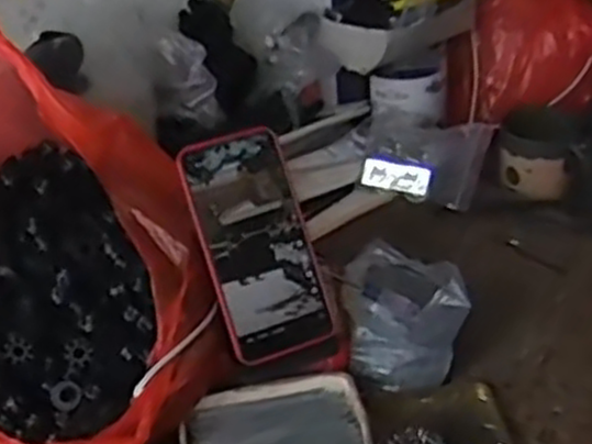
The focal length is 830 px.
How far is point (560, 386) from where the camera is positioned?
0.629m

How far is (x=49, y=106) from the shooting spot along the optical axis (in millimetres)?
573

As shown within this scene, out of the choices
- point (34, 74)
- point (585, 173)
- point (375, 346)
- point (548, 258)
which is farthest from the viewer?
point (585, 173)

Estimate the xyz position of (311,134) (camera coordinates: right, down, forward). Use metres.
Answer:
(0.017, -0.098, 0.926)

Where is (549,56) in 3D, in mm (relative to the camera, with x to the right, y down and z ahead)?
(302, -197, 976)

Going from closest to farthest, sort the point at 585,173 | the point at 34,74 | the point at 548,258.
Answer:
the point at 34,74, the point at 548,258, the point at 585,173

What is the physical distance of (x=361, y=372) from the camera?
63.4 cm

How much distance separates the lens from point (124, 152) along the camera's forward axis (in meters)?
0.618

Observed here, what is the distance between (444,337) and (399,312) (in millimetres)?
39

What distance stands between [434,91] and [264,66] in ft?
0.694

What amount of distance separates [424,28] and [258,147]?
1.244 ft

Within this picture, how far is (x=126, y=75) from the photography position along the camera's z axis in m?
0.813

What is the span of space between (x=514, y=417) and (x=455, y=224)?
0.256 m

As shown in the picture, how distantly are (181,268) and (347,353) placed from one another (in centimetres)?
14.3

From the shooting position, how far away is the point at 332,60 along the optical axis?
0.920m

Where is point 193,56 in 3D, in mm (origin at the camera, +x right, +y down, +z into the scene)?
(-101, -163, 816)

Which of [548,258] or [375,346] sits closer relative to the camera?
[375,346]

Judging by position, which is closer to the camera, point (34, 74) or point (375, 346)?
point (34, 74)

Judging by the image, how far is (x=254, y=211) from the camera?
0.607 meters

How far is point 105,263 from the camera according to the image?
58.6cm

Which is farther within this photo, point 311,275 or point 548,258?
point 548,258

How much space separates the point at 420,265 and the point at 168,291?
221mm

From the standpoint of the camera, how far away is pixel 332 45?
90.9 cm
